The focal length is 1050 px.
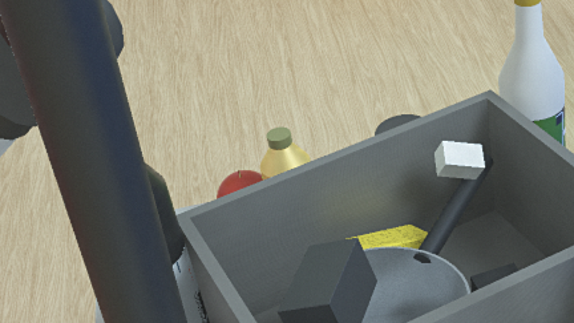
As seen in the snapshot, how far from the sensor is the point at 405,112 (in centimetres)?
280.1

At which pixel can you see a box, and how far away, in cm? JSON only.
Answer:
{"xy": [328, 298], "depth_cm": 95.4}

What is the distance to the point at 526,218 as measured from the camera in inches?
48.49

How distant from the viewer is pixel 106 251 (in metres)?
0.672

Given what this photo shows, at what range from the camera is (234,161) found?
2753 mm

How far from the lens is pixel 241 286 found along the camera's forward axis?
1.201 meters

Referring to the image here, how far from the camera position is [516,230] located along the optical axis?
1.269 meters

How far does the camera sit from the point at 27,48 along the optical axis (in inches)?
23.18

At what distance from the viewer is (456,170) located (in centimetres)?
116.7

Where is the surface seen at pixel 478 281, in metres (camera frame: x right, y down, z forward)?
(0.210, 0.131, 1.132)

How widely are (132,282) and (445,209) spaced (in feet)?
1.785

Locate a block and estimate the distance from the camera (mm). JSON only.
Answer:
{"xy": [459, 160], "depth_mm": 1160}

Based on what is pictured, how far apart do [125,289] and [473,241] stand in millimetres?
665

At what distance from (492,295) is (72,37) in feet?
1.671

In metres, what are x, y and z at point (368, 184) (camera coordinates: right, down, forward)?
(0.094, 0.026, 1.205)
